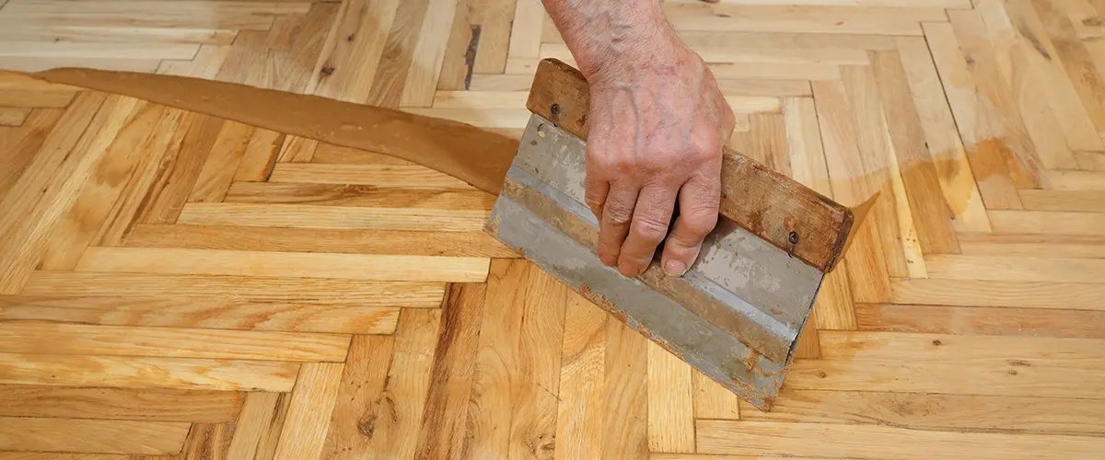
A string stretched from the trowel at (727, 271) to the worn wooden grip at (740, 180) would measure 7.4 centimetres.
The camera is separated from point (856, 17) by 103.8 centimetres.
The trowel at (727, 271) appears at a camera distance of 70.0 centimetres.
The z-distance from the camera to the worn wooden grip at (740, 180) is 66.0 centimetres.
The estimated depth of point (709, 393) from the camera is 72.6 centimetres.
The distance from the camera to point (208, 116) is 95.9 centimetres.
